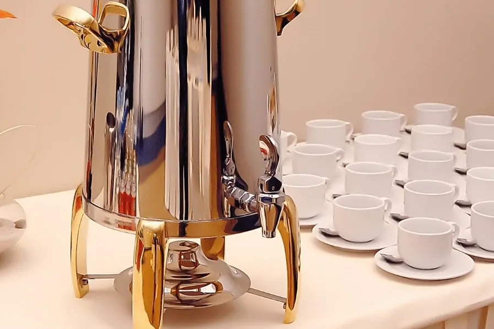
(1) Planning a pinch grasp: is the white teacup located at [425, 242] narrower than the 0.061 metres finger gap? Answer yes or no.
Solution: No.
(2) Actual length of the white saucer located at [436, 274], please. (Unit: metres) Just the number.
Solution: 0.15
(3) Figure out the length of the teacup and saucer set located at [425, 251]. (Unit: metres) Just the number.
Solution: 0.15
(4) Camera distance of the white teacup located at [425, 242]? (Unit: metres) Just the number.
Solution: 1.78
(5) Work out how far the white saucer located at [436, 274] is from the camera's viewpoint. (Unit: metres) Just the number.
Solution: 1.78
